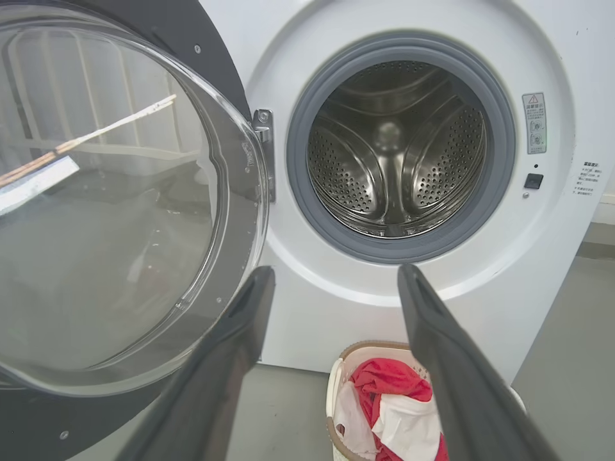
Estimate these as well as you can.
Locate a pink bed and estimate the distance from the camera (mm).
No pink bed in view, so I can't say.
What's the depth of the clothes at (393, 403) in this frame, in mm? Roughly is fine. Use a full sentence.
The range from the camera to the clothes at (393, 403) is 457 millimeters.
